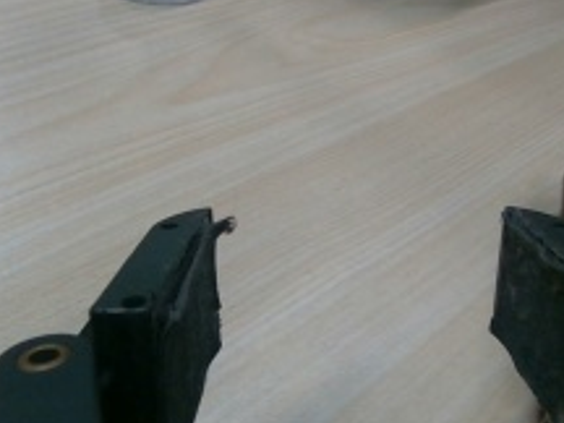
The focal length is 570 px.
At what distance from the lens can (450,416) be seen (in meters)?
0.147

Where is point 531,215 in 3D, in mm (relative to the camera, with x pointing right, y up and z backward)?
(42, -1, -94)

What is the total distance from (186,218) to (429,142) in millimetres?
156

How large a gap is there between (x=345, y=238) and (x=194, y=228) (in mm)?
101

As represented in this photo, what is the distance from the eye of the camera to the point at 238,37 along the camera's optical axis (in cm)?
26.7

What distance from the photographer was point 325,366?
15.4cm

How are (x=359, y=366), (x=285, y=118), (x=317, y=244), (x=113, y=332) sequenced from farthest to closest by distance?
1. (x=285, y=118)
2. (x=317, y=244)
3. (x=359, y=366)
4. (x=113, y=332)

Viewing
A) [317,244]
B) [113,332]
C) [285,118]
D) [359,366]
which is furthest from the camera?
[285,118]

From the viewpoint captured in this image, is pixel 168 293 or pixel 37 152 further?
pixel 37 152

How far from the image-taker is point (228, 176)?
201mm

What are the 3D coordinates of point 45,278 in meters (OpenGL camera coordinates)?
(-0.066, -0.019, -0.163)

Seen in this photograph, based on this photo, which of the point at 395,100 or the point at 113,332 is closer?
the point at 113,332

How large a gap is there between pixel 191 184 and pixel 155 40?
9.4cm

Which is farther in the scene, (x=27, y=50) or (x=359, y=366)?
(x=27, y=50)

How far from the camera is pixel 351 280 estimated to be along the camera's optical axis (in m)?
0.175

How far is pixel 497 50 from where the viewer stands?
291 mm

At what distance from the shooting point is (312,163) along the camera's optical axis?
0.212 meters

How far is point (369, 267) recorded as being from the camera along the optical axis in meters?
0.180

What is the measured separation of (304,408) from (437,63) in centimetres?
19.2

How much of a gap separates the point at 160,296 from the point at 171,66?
0.187 m

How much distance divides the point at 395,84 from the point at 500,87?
2.12 inches

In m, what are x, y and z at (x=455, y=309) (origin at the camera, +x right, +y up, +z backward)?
(0.054, -0.030, -0.172)

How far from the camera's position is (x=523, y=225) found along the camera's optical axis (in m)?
0.091
